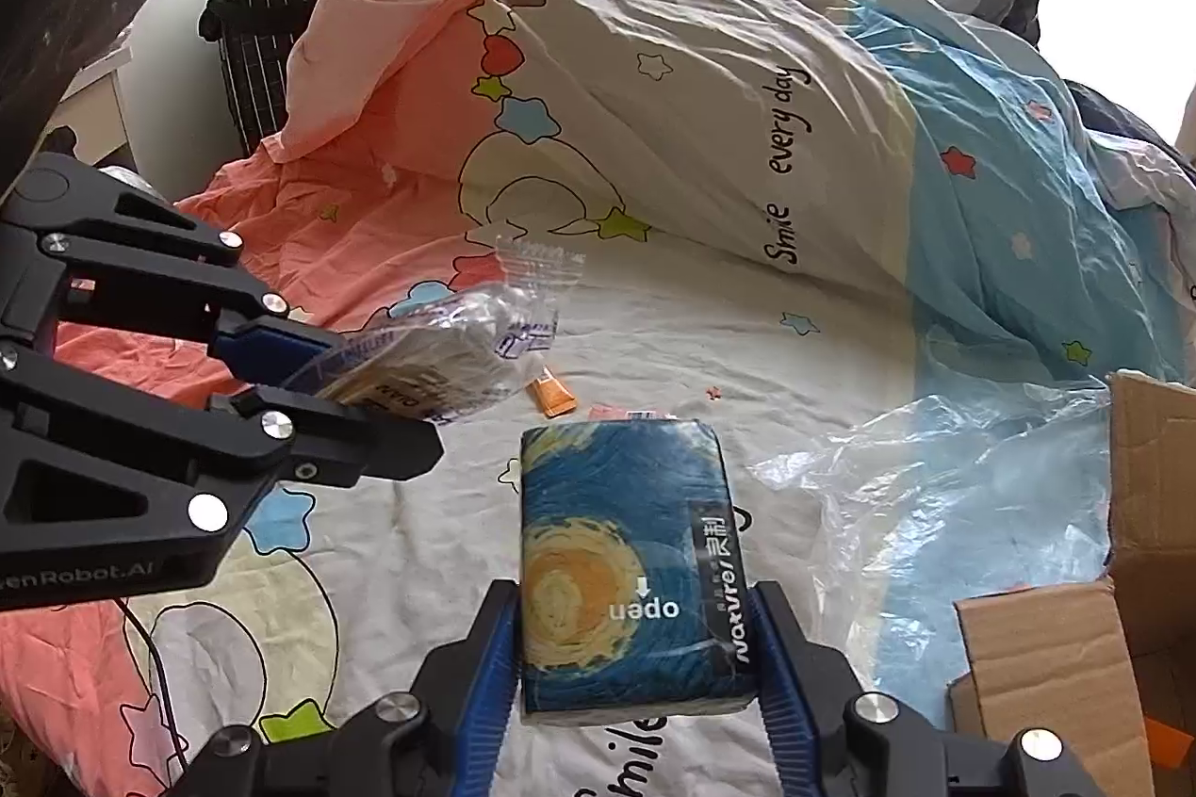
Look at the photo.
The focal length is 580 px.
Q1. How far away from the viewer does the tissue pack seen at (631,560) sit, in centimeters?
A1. 11.0 centimeters

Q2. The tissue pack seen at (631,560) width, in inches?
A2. 1.7 inches

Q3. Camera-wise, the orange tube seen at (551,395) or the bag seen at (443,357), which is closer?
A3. the bag

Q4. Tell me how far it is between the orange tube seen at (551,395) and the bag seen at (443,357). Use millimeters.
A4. 293 millimeters

